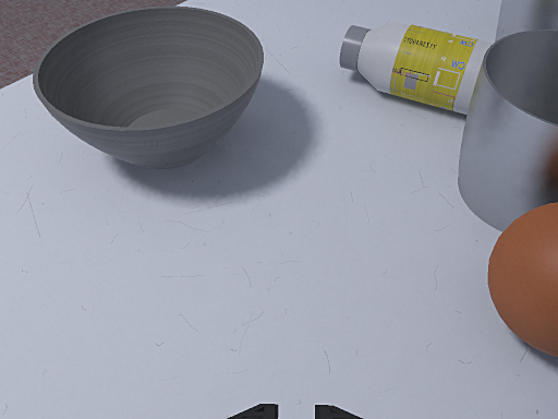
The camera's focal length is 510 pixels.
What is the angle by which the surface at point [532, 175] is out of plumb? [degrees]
Approx. 3°.

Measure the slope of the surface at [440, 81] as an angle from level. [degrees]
Approx. 75°.

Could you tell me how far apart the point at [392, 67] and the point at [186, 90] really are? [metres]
Approx. 0.140 m.

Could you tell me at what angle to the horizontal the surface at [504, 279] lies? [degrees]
Approx. 79°.

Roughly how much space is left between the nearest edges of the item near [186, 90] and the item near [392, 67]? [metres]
Approx. 0.071 m.

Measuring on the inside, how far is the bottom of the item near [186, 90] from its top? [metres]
Approx. 0.056 m.

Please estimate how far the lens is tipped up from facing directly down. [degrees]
Approx. 42°.

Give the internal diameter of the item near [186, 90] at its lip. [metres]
Approx. 0.124 m.

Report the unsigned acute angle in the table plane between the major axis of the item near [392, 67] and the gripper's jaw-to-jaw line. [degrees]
Approx. 26°.

